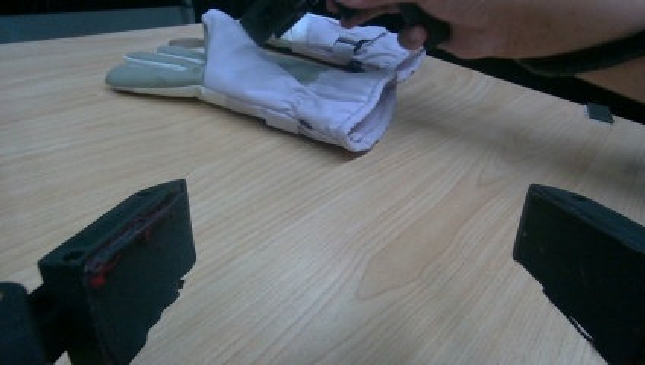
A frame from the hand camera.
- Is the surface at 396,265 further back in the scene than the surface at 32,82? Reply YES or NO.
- NO
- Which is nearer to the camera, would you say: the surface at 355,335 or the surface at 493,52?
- the surface at 355,335
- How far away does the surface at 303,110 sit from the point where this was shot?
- 0.232 m
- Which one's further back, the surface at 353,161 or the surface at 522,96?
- the surface at 522,96
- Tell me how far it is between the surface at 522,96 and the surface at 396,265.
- 0.305 m
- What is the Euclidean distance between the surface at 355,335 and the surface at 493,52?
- 0.209 m
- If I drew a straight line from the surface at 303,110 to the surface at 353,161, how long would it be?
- 0.051 m
